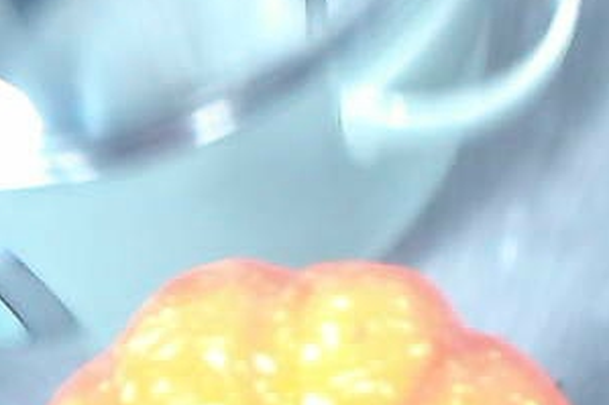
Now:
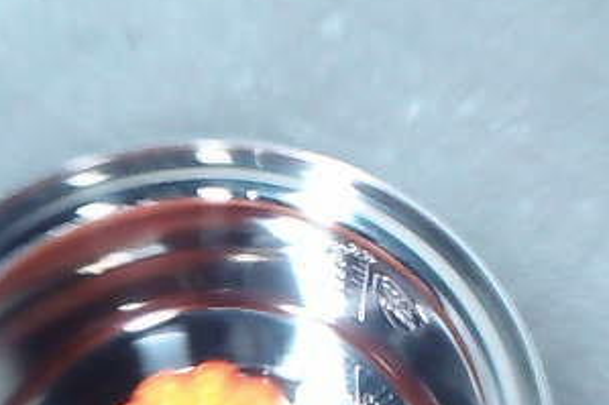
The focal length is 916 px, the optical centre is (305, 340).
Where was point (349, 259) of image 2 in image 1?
out of view
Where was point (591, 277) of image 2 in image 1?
out of view
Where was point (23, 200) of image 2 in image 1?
out of view
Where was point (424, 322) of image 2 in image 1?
out of view
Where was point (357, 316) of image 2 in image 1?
out of view
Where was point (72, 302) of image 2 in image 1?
out of view
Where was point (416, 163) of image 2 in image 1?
out of view
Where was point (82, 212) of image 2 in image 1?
out of view
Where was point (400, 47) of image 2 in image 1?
out of view
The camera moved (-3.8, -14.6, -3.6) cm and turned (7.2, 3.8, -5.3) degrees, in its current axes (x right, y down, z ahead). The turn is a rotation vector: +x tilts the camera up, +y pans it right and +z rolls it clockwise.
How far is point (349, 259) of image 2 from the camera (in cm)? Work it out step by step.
Match in image 1: out of view, so can't triangulate
Depth by eye ≈ 35.3 cm
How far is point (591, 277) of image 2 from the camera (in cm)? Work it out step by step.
Match in image 1: out of view, so can't triangulate
Depth by eye ≈ 48.5 cm
